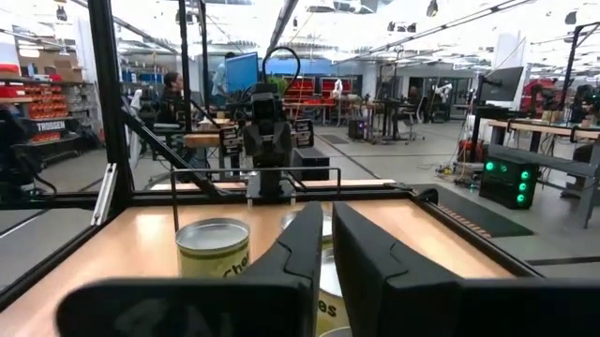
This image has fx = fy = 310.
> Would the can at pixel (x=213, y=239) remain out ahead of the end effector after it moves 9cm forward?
yes
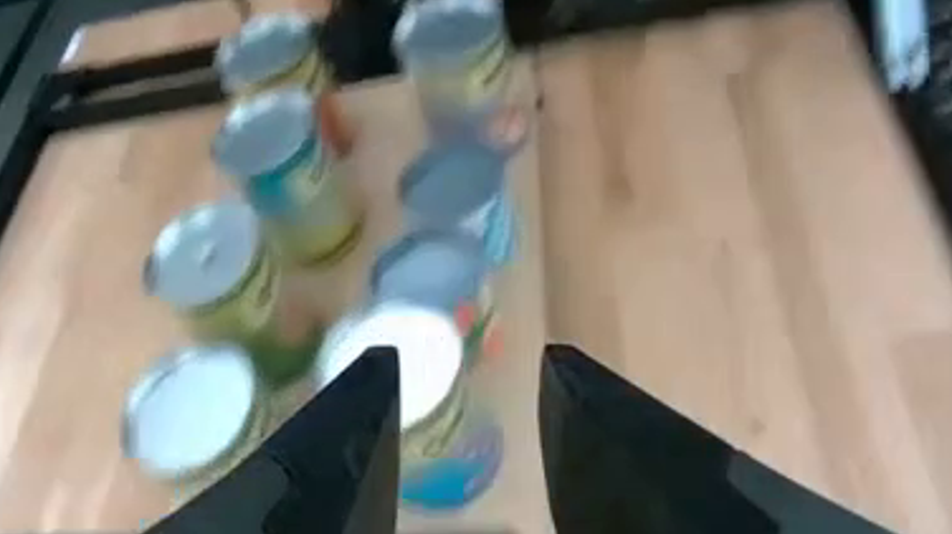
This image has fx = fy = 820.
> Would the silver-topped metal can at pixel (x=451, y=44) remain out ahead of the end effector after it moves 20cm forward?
yes
